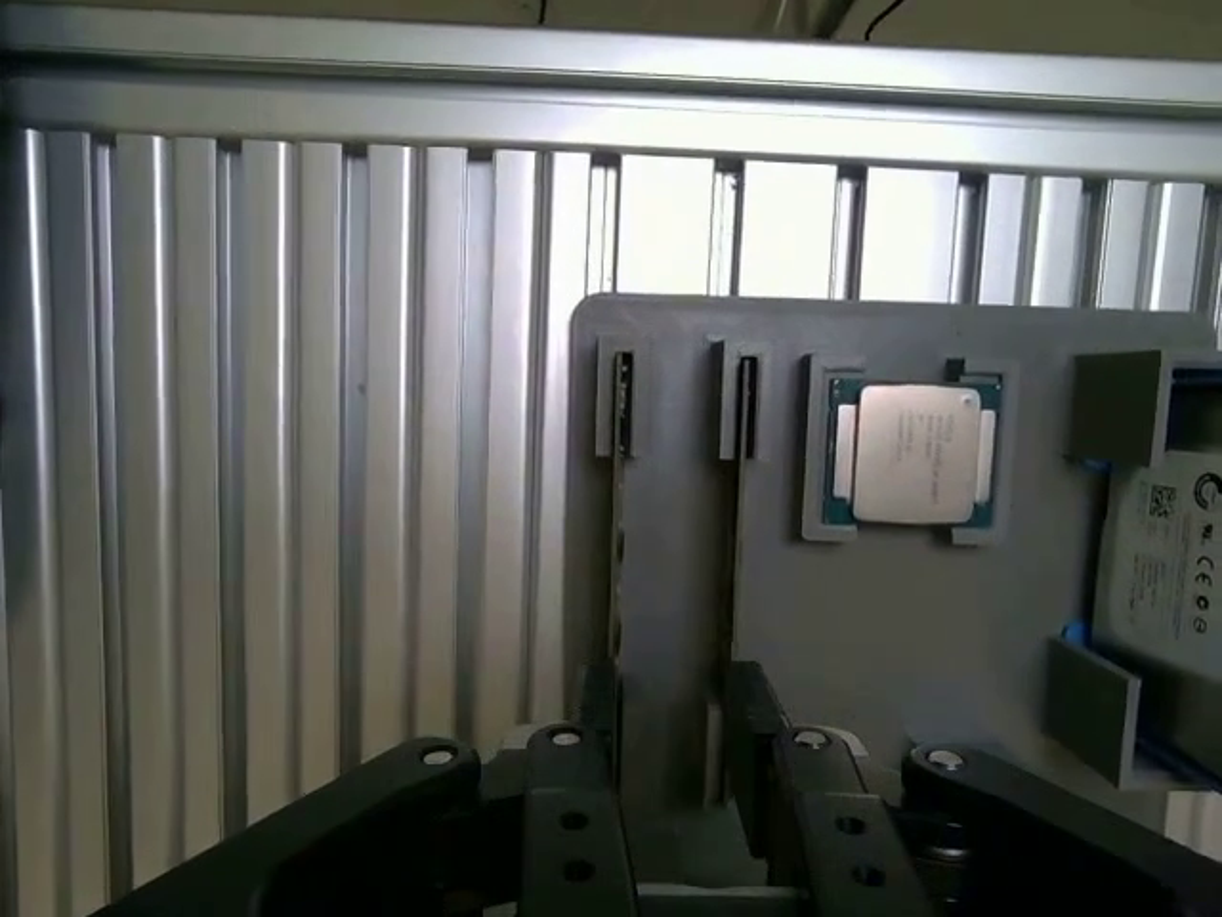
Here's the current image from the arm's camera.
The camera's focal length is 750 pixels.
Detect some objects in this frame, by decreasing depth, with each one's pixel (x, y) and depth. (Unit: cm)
- gray plastic tray: [894, 639]; 24.6 cm
- silver computer processor: [917, 447]; 22.7 cm

